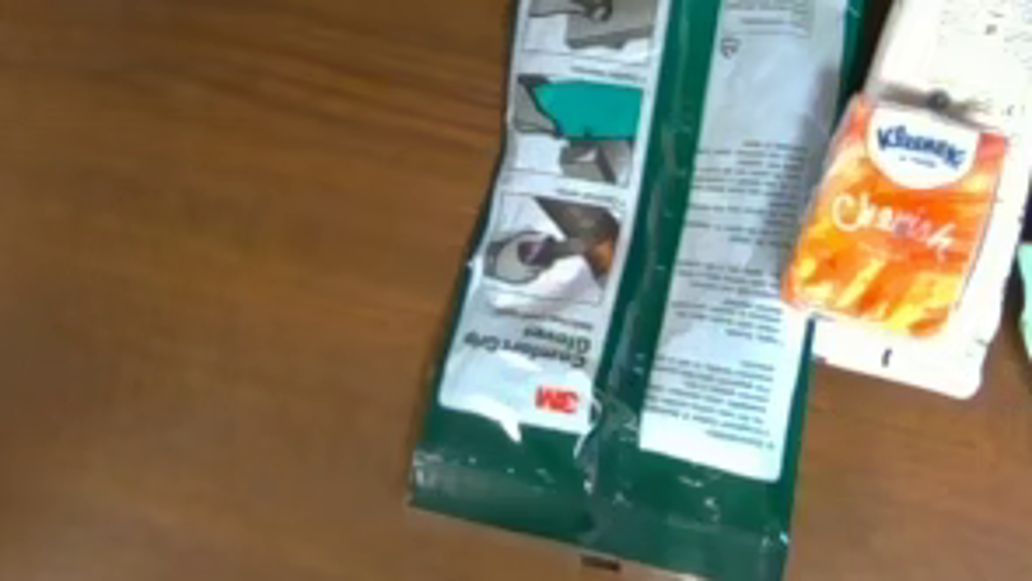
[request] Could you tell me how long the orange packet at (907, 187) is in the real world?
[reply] 7.6 cm.
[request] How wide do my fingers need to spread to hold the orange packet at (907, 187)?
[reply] 5.2 cm.
